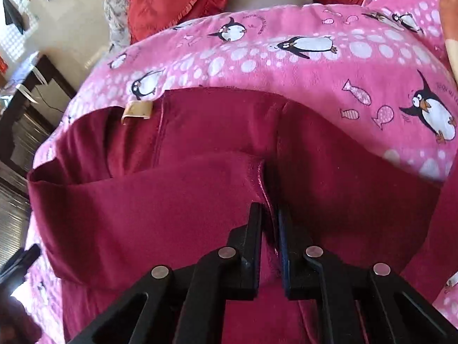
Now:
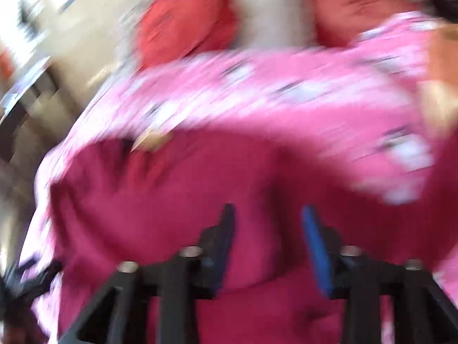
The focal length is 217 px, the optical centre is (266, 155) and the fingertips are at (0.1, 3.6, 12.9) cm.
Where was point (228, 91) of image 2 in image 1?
[226, 47]
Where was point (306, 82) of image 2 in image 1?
[315, 34]
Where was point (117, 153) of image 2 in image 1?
[103, 129]
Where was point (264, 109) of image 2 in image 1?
[269, 63]
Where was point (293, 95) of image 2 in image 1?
[303, 47]
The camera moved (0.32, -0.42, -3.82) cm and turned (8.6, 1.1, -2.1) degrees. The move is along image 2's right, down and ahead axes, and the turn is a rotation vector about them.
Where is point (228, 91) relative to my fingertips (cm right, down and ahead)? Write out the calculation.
In image 1: (226, 47)
Lens distortion: too large to triangulate
Estimated depth: about 26.8 cm
Right of the camera: about -4.9 cm
Down from the camera: about -8.2 cm
Offset = (right, down, depth) - fingertips = (-4.9, -8.2, 26.8) - (0.1, 3.6, 12.9) = (-5.0, -11.8, 13.9) cm
Between the fingers? no
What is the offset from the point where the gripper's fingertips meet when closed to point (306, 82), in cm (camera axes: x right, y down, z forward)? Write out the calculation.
In image 1: (315, 34)
Lens distortion: too large to triangulate
Estimated depth: about 24.5 cm
Right of the camera: about 4.8 cm
Down from the camera: about -8.7 cm
Offset = (right, down, depth) - fingertips = (4.8, -8.7, 24.5) - (0.1, 3.6, 12.9) = (4.7, -12.3, 11.6) cm
Between the fingers? no
